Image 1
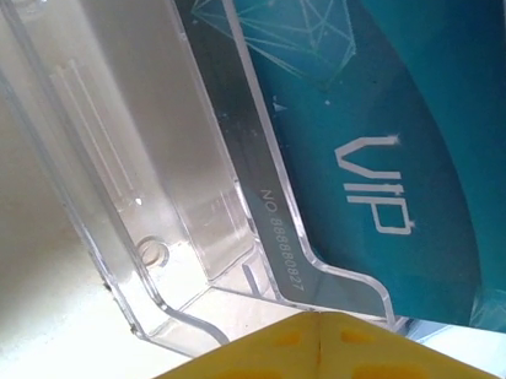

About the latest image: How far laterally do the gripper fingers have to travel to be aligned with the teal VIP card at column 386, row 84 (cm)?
1.0 right
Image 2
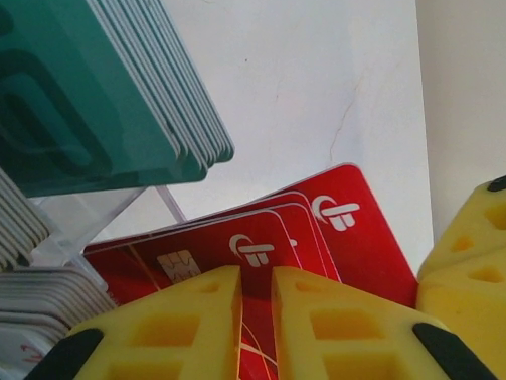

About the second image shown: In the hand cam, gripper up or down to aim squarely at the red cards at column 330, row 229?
up
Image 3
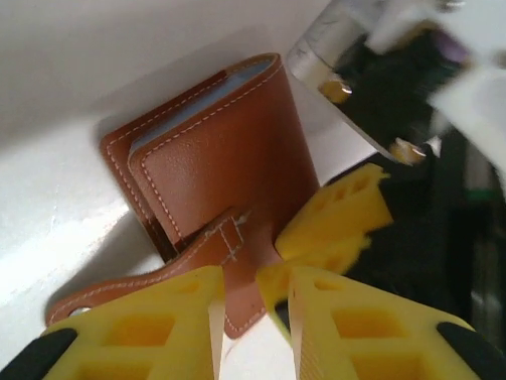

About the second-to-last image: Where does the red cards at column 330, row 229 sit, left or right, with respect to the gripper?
right
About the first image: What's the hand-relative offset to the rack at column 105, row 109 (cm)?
4.6 left / 3.7 up / 2.7 forward
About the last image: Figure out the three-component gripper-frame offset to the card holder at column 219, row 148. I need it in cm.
1.3 left / 0.5 up / 6.1 forward
